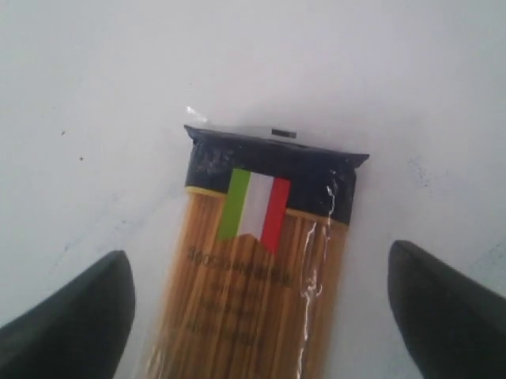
How much further along its pointing direction must the tool tip go to reach the level of the spaghetti packet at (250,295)? about 0.048 m
what's the in-plane offset to the spaghetti packet from the tool tip's line 0.002 m to the left, 0.043 m down
